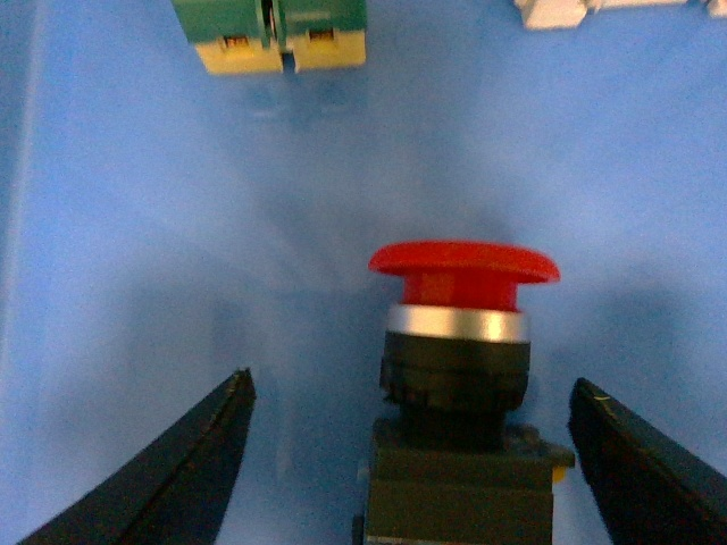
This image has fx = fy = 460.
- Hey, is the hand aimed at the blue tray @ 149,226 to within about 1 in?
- no
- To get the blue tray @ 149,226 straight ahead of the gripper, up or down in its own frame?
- It's up in the gripper's frame.
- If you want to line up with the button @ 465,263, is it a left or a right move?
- From what I can see, right.
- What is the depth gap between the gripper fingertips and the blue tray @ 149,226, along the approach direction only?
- About 3 cm.
